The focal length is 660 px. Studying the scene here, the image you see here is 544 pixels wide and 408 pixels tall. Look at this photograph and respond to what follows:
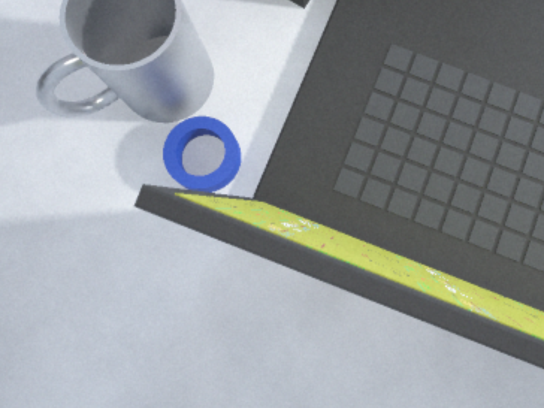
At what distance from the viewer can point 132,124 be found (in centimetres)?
47.0

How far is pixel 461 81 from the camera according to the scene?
0.443 metres

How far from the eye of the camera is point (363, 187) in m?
0.438

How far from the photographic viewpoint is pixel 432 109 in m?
0.441

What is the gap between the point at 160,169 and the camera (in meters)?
0.464

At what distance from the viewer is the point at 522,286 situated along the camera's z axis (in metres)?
0.421

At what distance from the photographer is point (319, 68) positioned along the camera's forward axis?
0.452 meters

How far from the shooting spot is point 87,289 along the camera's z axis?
45.6 cm

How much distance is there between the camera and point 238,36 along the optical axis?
0.473m
